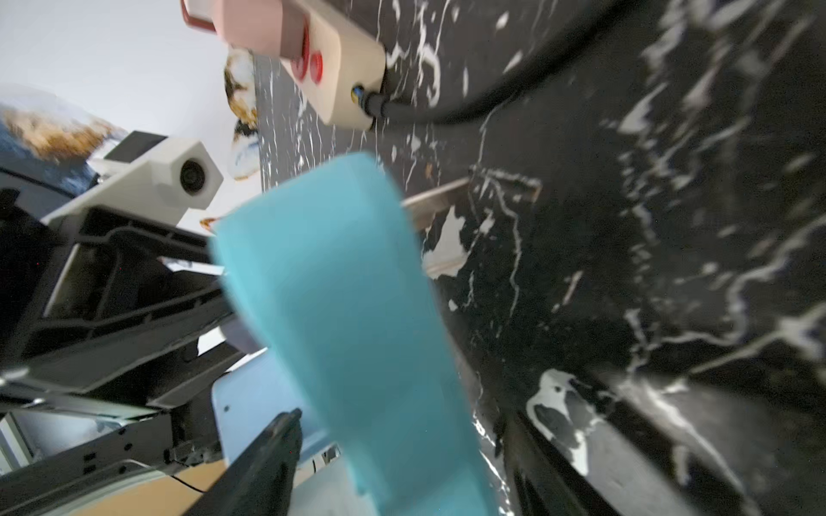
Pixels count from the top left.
**How far would the fingers have to move in a straight line to touch the beige power strip at (342, 61)?
A) 29.8 cm B) 16.5 cm C) 54.0 cm**
B) 16.5 cm

